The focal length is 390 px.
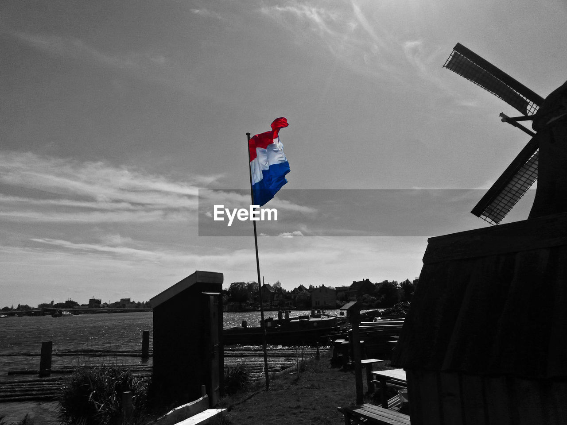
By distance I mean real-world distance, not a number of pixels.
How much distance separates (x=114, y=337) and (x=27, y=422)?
60922 mm

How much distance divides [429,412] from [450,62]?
9708 mm

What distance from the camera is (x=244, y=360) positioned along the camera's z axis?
25734mm

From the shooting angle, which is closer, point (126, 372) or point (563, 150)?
point (563, 150)

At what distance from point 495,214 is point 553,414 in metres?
6.89

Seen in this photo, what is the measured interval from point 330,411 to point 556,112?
7667mm

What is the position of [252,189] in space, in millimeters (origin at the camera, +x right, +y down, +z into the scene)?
(-1069, -792, 13672)

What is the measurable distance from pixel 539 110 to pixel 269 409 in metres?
8.61

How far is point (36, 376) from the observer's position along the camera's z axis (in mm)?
23766

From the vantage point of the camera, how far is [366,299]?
77.9 m

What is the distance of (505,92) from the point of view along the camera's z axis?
32.9ft

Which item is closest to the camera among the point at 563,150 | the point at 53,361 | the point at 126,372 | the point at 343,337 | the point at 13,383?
the point at 563,150

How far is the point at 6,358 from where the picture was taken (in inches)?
1420

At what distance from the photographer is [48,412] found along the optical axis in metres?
13.3

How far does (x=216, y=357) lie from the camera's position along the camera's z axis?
11.6m

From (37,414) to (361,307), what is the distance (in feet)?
38.9

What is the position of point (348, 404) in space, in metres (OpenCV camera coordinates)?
(1.60, 4.72, 9.66)

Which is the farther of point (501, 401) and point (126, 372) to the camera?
point (126, 372)

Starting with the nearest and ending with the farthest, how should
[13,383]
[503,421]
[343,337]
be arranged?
[503,421], [13,383], [343,337]

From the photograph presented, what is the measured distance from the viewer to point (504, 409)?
12.2ft

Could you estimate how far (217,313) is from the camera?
12180 millimetres

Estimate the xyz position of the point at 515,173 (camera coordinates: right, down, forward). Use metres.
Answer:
(5.45, -0.92, 9.26)

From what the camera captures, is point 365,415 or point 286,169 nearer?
point 365,415
